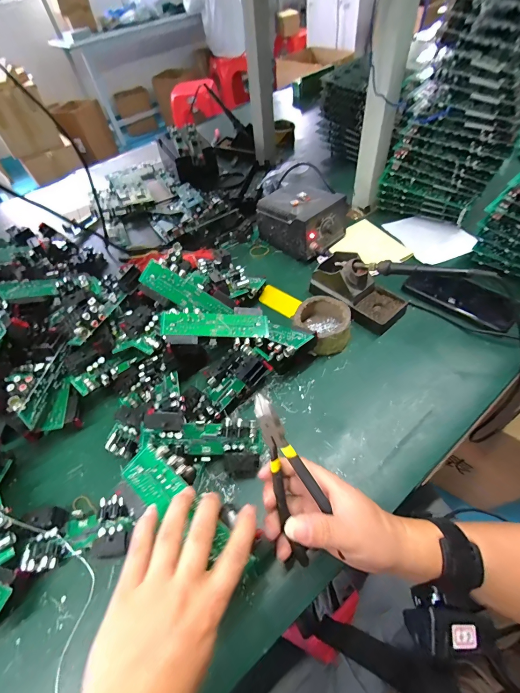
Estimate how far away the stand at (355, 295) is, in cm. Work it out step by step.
Opposite edges: (322, 262), (389, 328)
Actual size ≈ 15.3 cm
Apparent size = √((389 - 322)² + (328 - 262)²) = 94 px
Focal length ≈ 310 px
Distance = focal length × actual size / apparent size = 310 × 15.3 / 94 = 50.5 cm
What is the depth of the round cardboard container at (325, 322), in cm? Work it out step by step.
Opposite edges: (321, 295), (321, 356)
Actual size ≈ 9.4 cm
Apparent size = 356 - 295 = 61 px
Distance = focal length × actual size / apparent size = 310 × 9.4 / 61 = 47.8 cm
